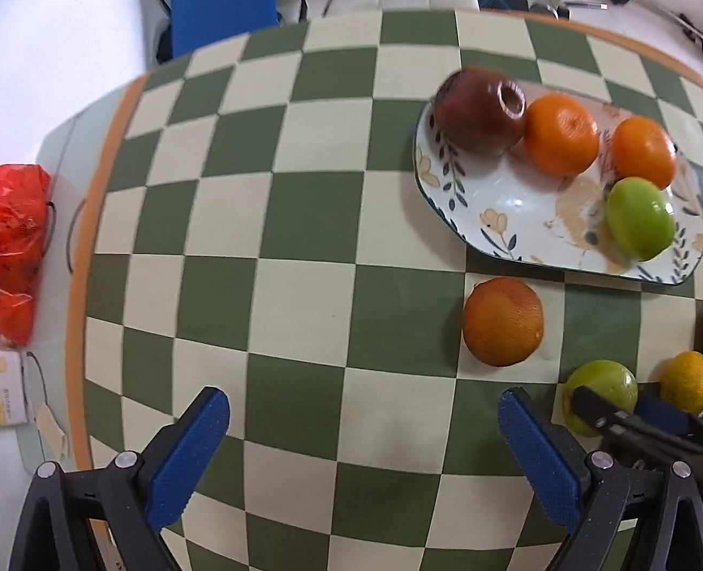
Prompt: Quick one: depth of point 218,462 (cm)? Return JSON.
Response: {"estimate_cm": 25}

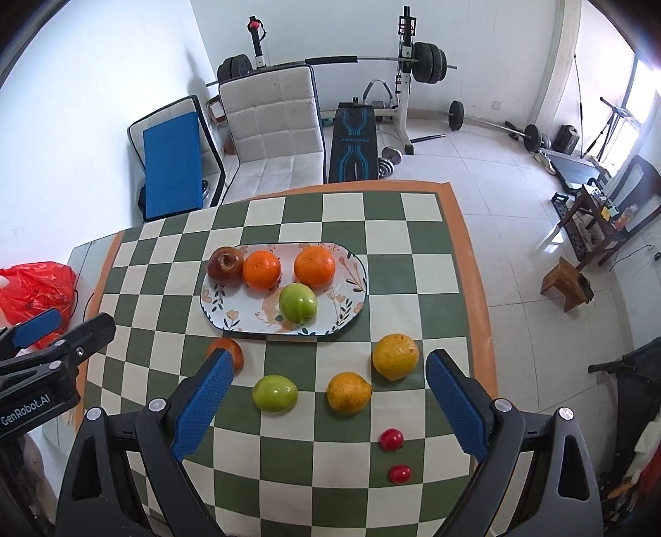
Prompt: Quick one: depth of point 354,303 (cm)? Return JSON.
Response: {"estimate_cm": 39}

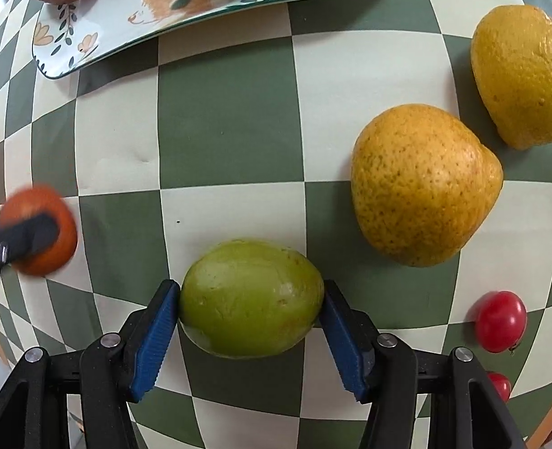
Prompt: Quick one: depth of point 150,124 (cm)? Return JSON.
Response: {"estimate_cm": 14}

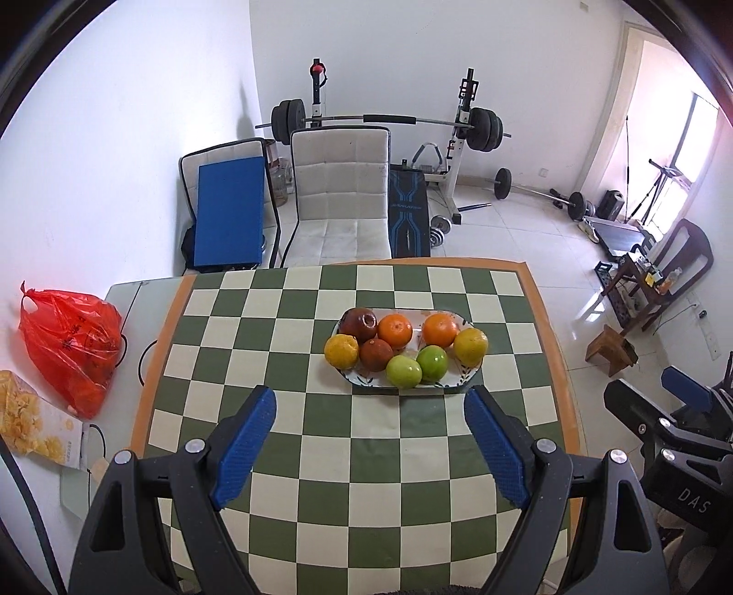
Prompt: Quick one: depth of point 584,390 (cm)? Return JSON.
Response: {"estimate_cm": 119}

